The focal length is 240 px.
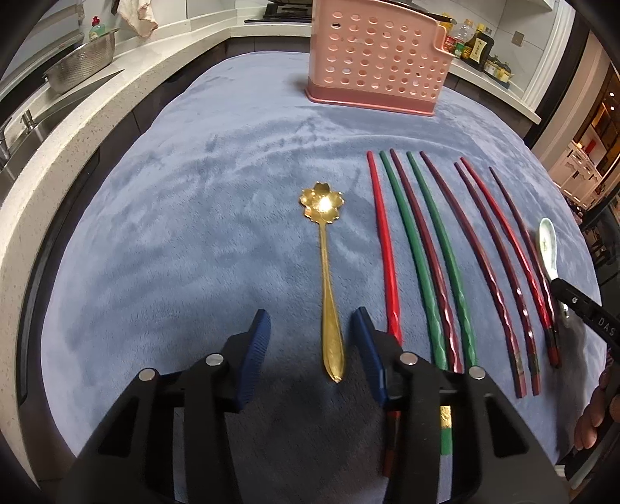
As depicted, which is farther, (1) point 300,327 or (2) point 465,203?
(2) point 465,203

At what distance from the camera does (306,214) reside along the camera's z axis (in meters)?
0.154

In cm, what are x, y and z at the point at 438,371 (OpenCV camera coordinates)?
(4.5, 4.2, 6.7)

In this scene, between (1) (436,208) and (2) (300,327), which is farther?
(1) (436,208)

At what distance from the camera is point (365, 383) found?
11.0 cm

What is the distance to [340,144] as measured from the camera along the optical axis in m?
0.199

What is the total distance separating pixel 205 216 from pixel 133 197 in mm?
76

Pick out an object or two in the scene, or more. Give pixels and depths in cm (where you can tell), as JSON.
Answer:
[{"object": "gold flower-bowl spoon", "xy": [327, 271], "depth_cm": 13.8}, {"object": "blue-grey cloth", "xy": [193, 194], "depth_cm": 15.5}, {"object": "steel colander", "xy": [83, 64]}, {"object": "pink perforated utensil holder", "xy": [372, 58], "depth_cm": 20.0}]

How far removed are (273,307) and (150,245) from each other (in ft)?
0.300

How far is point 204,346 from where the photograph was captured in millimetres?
111

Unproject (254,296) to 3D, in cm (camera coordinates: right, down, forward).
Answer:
(-3.0, 2.5, 12.6)

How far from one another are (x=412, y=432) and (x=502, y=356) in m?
0.137

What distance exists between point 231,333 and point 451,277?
145 millimetres

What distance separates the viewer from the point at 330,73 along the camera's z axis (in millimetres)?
218

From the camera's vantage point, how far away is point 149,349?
0.105m

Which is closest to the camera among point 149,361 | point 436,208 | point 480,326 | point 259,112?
point 149,361

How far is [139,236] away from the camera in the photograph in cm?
13.3

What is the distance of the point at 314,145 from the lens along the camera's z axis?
0.194m
